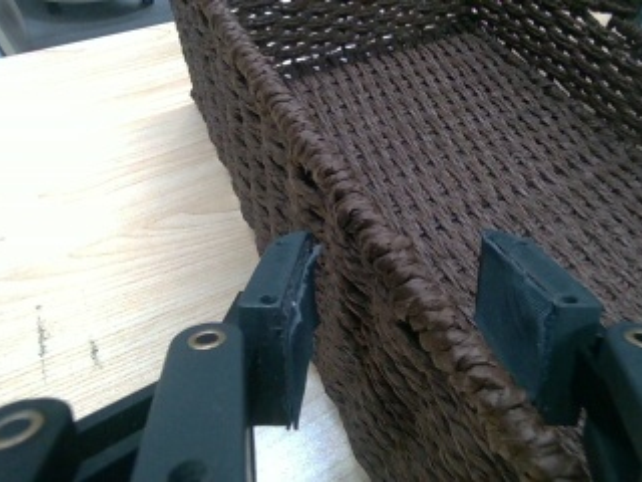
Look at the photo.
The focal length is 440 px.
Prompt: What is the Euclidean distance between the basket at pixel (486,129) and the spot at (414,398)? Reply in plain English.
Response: It's about 23.8 cm.

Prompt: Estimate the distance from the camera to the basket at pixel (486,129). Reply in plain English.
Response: The camera is 27.9 cm from the basket at pixel (486,129).

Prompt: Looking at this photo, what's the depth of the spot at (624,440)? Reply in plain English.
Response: I'd estimate 5.7 cm.

